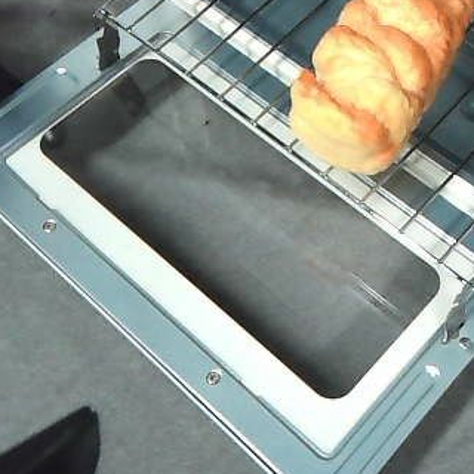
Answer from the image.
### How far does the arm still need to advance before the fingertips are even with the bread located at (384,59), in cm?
20.0 centimetres forward.

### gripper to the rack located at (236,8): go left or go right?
The answer is left.

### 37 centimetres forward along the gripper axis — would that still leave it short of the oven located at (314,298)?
No.

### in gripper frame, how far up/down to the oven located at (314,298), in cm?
It's 8.2 centimetres down.

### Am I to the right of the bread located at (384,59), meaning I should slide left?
No.

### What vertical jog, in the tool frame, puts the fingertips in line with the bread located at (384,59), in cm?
You'd move 5.1 centimetres up.

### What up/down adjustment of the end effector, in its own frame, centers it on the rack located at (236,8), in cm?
Shift 7.1 centimetres up.

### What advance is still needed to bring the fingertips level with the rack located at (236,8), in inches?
Looks like 14.0 inches.

